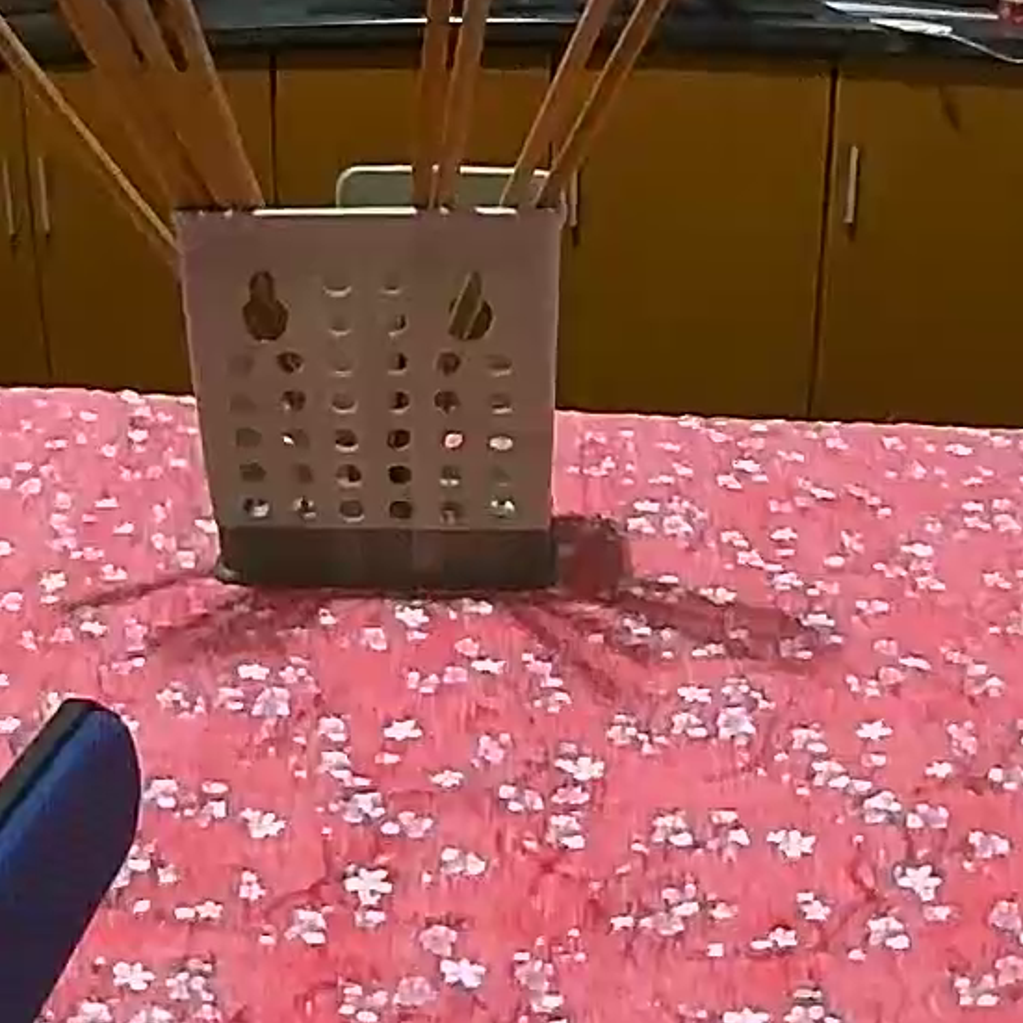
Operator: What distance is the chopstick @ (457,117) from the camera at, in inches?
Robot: I'd estimate 13.7 inches.
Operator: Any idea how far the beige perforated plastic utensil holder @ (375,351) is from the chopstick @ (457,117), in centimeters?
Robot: Best guess: 8.6 centimeters.
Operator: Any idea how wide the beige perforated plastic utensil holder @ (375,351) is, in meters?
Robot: I'd estimate 0.126 meters.
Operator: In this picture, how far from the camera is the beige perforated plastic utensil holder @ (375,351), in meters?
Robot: 0.382 meters or so.
